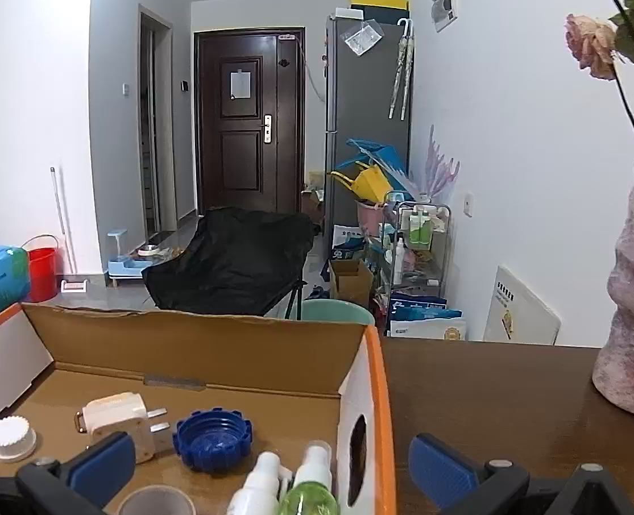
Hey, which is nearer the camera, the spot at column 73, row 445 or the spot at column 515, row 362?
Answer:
the spot at column 73, row 445
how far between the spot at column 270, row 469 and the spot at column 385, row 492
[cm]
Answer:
9.2 centimeters
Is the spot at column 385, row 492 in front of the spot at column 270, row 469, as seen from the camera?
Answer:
yes
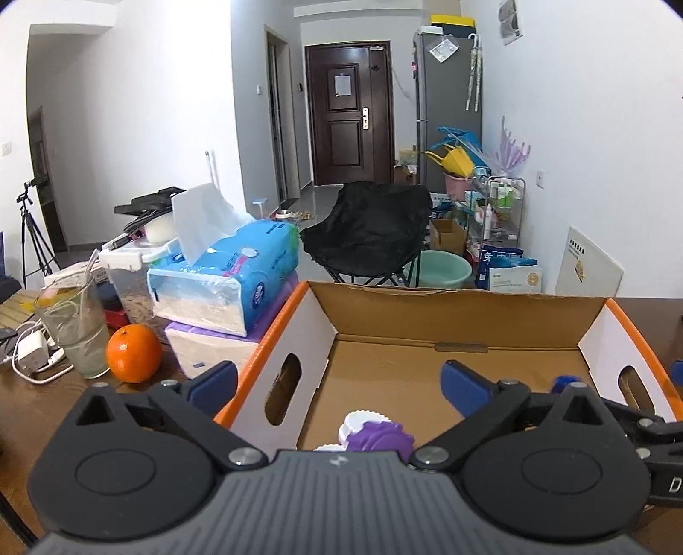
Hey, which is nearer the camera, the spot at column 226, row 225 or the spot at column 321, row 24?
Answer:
the spot at column 226, row 225
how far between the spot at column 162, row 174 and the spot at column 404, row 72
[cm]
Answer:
326.3 centimeters
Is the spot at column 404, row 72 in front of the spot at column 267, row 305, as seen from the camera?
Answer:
no
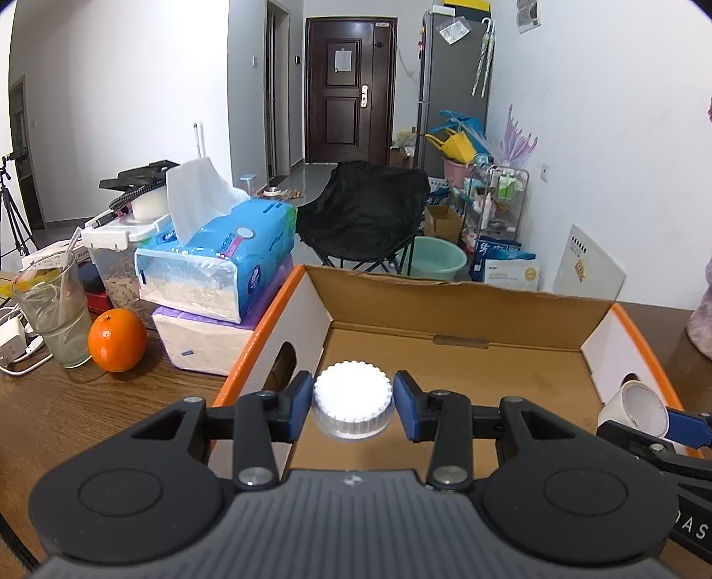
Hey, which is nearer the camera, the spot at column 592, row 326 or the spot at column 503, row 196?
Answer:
the spot at column 592, row 326
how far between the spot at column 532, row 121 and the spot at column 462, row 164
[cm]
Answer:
71.5 centimeters
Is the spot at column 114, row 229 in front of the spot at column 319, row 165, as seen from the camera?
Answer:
yes
